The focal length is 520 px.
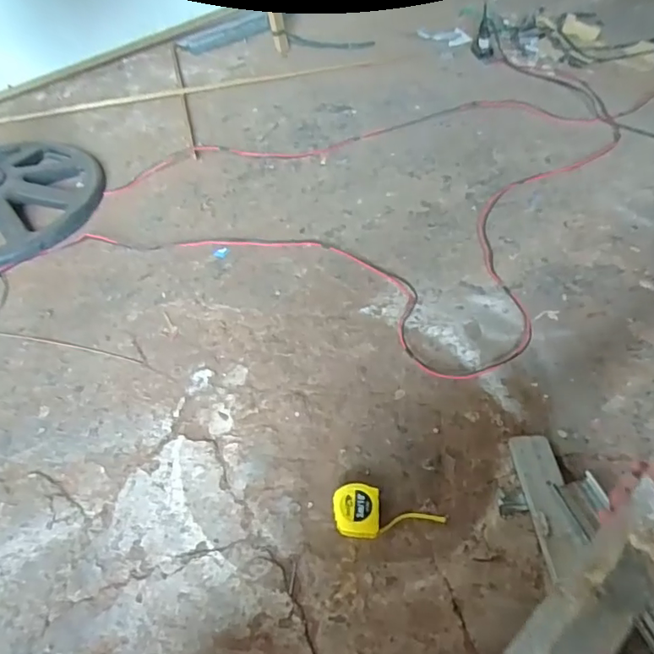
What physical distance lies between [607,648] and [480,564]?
0.900 ft

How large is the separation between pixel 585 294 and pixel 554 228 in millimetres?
184

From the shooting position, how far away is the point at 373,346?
2.896 feet

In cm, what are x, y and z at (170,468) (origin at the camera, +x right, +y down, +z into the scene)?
(-22.7, 20.5, 75.3)

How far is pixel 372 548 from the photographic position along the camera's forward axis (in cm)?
66.2

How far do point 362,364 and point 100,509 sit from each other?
1.450ft

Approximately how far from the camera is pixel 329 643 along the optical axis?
0.59 metres

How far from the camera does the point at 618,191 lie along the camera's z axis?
1.09 m

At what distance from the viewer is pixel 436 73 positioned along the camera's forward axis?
1547 mm

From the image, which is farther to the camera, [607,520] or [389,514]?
[389,514]

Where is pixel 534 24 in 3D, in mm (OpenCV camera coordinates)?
(654, -955, 1637)

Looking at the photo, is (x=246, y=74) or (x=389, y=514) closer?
(x=389, y=514)

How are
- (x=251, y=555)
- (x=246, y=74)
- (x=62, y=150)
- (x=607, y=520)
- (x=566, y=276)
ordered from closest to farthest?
(x=607, y=520) < (x=251, y=555) < (x=566, y=276) < (x=62, y=150) < (x=246, y=74)

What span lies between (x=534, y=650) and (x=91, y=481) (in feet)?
2.02

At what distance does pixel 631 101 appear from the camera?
1.35m

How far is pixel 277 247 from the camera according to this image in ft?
3.46

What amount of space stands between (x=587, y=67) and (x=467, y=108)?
43.8 cm

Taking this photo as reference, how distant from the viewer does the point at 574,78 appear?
4.695 feet

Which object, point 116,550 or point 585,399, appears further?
point 585,399

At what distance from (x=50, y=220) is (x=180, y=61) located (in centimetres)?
84.2

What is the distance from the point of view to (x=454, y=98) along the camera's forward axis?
1438mm

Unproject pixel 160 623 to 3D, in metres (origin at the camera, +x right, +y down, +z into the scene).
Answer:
(-0.196, 0.350, 0.614)

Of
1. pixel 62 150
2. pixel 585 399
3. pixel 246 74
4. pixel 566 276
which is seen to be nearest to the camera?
pixel 585 399
